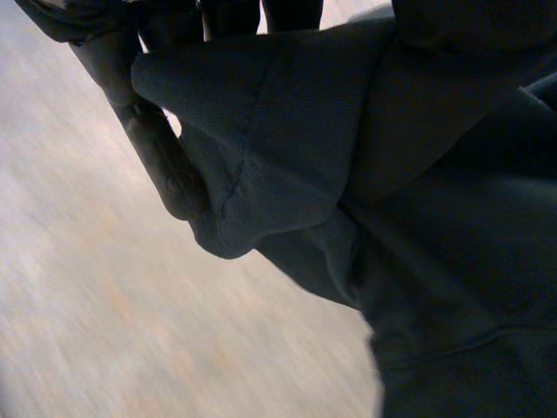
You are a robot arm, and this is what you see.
Comparing point column 239, row 265 with point column 37, row 149, the nearer to the camera is point column 239, row 265.
Looking through the camera, point column 54, row 127 is about 74.8 cm away.
The estimated depth of point column 246, row 399 from the camera is 52.9 cm.
